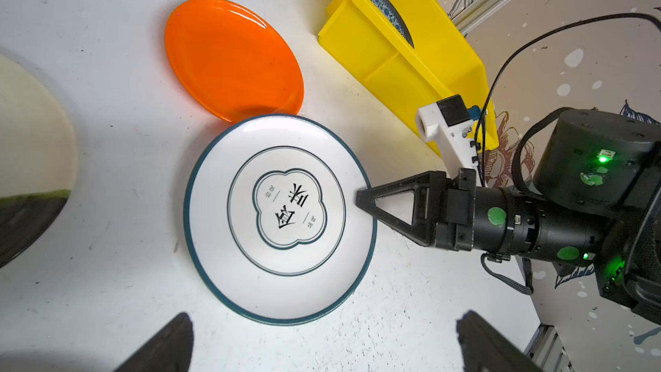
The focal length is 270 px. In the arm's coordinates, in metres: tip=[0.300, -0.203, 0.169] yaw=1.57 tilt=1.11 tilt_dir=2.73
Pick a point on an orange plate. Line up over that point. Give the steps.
Orange plate: at (234, 63)
Spot straight below the gripper: (195, 326)
Error right in the image ≈ -0.013 m, ignoring height (the point only appears right of the landing spot because of the viewpoint)
Error up in the image ≈ 0.241 m
Image right, in the arm's axes = (cos(yaw), sin(yaw)) = (cos(1.57), sin(1.57)) = (0.001, 1.000)
Image up, in the arm's axes = (-sin(yaw), cos(yaw)) = (-1.000, 0.001)
Move = error right * image right + error up * image up = -0.013 * (0.001, 1.000) + 0.241 * (-1.000, 0.001) = (-0.241, -0.013) m
Goal = tip + move = (0.300, -0.203) + (-0.241, -0.013) = (0.059, -0.216) m
Length of the move = sqrt((-0.241)^2 + (-0.013)^2) = 0.241 m
Already lined up (within 0.02 m)? 0.241 >= 0.02, so no
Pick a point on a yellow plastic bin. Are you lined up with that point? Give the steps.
Yellow plastic bin: at (411, 76)
Spot straight below the gripper: (195, 326)
Error right in the image ≈ 0.226 m
Error up in the image ≈ 0.313 m
Image right, in the arm's axes = (cos(yaw), sin(yaw)) = (cos(1.57), sin(1.57)) = (0.001, 1.000)
Image up, in the arm's axes = (-sin(yaw), cos(yaw)) = (-1.000, 0.001)
Move = error right * image right + error up * image up = 0.226 * (0.001, 1.000) + 0.313 * (-1.000, 0.001) = (-0.313, 0.226) m
Goal = tip + move = (0.300, -0.203) + (-0.313, 0.226) = (-0.013, 0.023) m
Length of the move = sqrt((-0.313)^2 + 0.226^2) = 0.386 m
Lined up (within 0.02 m)? 0.386 >= 0.02, so no
